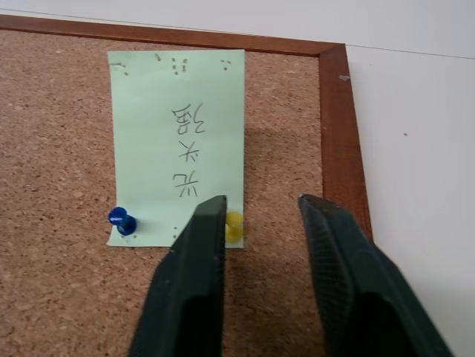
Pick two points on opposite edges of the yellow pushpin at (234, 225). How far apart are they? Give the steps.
Physical size ~ 1.2 cm
Endpoints: (234, 211), (234, 242)
Size in pixels = 242 - 211 = 31 px
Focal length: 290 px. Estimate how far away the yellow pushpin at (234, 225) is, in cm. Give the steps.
Distance from the camera = focal length * physical size / size in pixels = 290 * 1.2 / 31 = 11.2 cm
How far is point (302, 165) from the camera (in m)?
0.132
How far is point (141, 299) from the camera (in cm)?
9.6
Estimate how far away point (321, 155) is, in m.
0.137
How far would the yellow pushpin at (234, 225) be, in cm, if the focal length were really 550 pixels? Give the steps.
Distance from the camera = focal length * physical size / size in pixels = 550 * 1.2 / 31 = 21.3 cm
